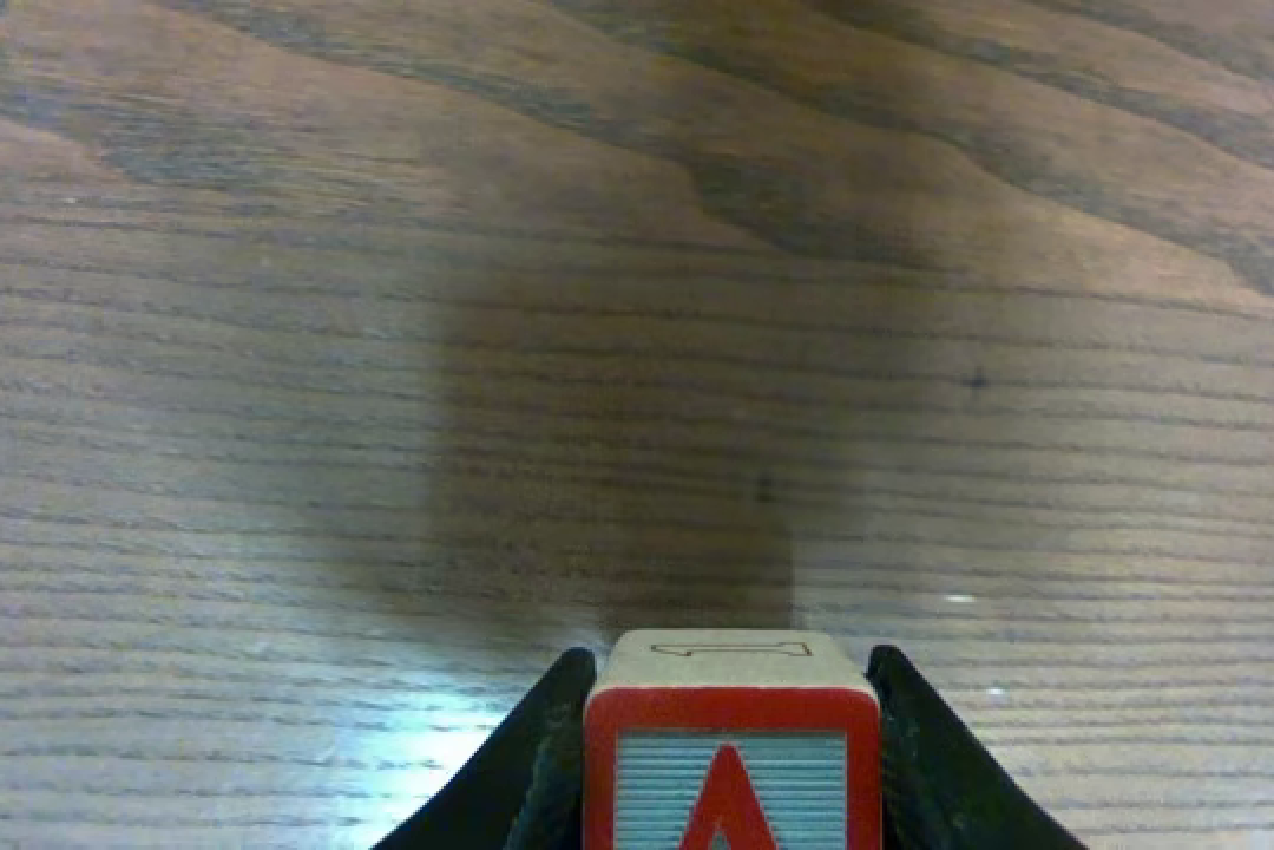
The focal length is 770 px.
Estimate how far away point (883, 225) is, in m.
0.12
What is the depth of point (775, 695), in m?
0.07
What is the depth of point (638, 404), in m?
0.12
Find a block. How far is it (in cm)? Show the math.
Position in the image: (730, 723)
Edge pixels: (586, 740), (878, 740)
Size in pixels = 878 - 586 = 292 px
Physical size ≈ 2.8 cm
Depth = focal length · physical size / size in pixels = 770 · 2.8 / 292 = 7.4 cm
